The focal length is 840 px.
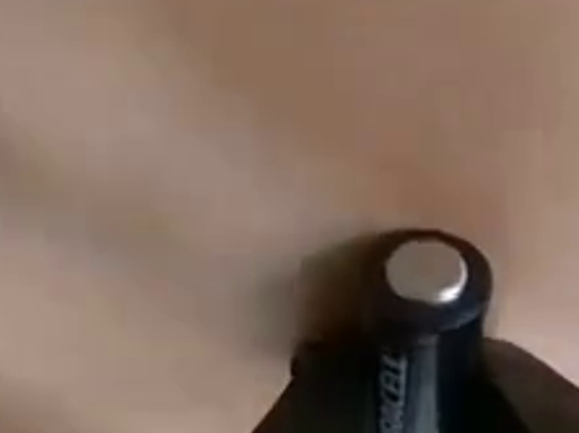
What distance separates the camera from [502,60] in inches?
3.16

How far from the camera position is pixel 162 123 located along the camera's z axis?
0.087 metres

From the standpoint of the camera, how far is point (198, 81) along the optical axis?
0.083 m

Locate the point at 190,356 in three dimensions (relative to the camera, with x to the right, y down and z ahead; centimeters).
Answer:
(-1.3, 1.8, 11.2)

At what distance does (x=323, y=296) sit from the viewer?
4.08 inches

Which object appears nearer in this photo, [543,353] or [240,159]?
[240,159]

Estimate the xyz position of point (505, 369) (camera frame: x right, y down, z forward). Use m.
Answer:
(0.024, 0.017, 0.090)

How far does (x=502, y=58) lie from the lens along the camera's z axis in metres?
0.080

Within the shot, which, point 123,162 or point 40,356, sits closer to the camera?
point 123,162

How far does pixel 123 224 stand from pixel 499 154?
42 millimetres

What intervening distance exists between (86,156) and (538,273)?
0.177 ft

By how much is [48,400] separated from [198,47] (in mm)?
61

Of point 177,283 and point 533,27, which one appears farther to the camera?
point 177,283

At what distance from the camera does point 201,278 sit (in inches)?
4.01

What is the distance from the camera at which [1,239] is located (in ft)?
0.322

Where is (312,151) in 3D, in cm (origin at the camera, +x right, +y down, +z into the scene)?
(0.3, -0.7, 8.8)

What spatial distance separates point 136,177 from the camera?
91 millimetres

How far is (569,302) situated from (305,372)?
36 millimetres

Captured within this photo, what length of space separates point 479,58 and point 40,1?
41 mm

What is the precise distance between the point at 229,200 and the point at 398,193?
1.9cm

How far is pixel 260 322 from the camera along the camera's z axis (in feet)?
0.351
